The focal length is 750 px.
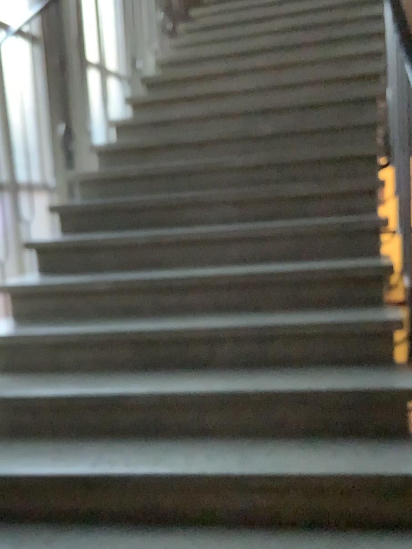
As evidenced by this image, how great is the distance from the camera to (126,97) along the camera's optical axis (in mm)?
4864

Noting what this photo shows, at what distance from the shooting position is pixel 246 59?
505cm

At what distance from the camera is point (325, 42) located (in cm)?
484

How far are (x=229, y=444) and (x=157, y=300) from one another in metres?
0.84

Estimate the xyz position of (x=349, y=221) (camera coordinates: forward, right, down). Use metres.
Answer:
(3.18, 0.60, -0.22)

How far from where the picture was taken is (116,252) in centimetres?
334

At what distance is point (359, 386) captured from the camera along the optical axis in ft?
7.77

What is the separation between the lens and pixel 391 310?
8.71 feet

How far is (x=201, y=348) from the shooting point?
8.84ft

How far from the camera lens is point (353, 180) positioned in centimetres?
338

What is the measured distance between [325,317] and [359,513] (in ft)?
2.80

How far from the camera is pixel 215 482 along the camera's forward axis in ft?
6.83

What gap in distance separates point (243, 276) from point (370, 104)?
1.41 metres

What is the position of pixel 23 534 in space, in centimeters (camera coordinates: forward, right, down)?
(208, -52, 74)

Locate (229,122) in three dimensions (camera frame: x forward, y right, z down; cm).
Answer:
(431, 13, -86)

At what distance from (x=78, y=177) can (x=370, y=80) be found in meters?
1.66

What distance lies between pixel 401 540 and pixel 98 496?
849 millimetres
